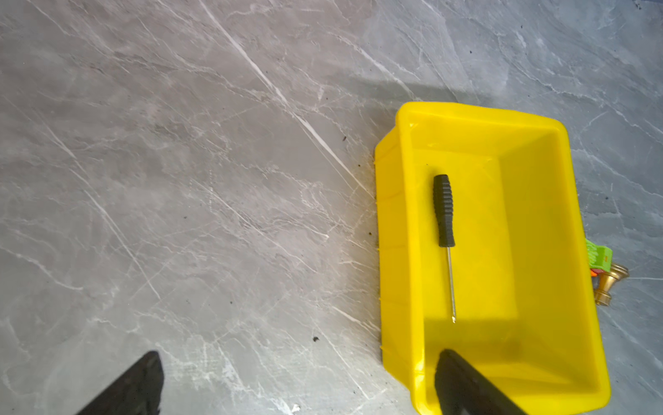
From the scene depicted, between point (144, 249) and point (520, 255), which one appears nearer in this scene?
point (144, 249)

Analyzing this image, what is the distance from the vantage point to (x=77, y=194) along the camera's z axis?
242 millimetres

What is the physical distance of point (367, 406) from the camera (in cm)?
27.8

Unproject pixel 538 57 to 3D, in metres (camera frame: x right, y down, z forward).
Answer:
(0.287, -0.196, 0.422)

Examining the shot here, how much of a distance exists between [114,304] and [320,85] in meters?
0.295

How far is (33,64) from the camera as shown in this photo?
251 mm

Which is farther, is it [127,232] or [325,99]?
[325,99]

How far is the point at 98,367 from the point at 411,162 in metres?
0.316

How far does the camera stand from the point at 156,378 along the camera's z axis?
0.083 m

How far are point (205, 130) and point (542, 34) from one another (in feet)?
1.587

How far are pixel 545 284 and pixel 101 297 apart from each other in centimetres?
42.9

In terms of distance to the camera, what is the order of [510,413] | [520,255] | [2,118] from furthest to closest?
[520,255], [2,118], [510,413]

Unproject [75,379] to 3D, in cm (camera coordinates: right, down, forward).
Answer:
(-21.6, 13.6, 21.8)

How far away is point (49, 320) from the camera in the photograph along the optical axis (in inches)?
8.65

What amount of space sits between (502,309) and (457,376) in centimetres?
29.2

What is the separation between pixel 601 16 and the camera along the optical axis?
1.546 ft

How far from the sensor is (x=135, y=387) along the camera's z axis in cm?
7.1

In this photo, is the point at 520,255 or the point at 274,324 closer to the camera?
the point at 274,324

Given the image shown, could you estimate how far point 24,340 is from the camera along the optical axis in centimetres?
21.3

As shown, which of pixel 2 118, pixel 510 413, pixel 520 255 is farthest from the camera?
pixel 520 255

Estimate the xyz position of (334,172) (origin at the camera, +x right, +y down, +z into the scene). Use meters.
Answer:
(0.001, -0.036, 0.312)

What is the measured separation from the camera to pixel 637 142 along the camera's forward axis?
0.438m

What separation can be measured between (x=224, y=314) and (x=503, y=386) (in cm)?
25.8
